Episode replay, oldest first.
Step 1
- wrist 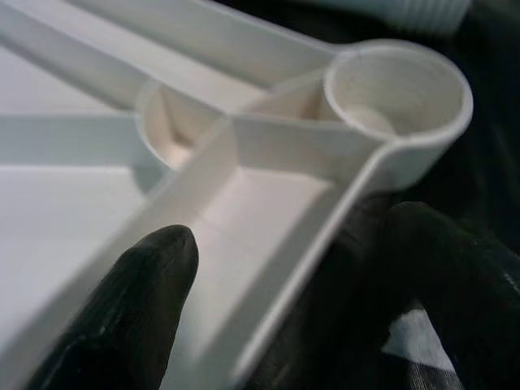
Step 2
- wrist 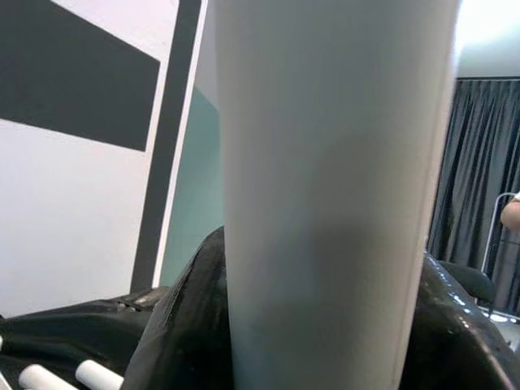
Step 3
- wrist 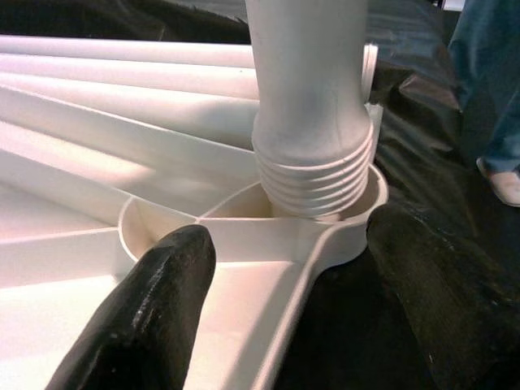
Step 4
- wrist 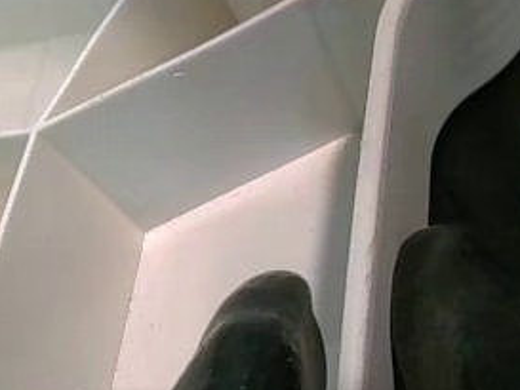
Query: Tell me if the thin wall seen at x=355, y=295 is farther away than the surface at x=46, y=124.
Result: no
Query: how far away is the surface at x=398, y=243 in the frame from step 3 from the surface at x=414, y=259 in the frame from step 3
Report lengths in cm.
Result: approx. 0.9 centimeters
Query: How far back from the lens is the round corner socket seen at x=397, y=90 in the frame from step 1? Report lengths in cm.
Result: approx. 14.1 centimeters
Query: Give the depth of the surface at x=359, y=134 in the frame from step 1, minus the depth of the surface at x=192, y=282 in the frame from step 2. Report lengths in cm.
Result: 4.9 centimeters
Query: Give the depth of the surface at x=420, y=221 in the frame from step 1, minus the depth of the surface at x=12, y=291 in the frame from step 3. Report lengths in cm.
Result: -7.4 centimeters
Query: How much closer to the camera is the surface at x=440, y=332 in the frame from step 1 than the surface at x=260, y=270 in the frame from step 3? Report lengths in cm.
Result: 7.4 centimeters
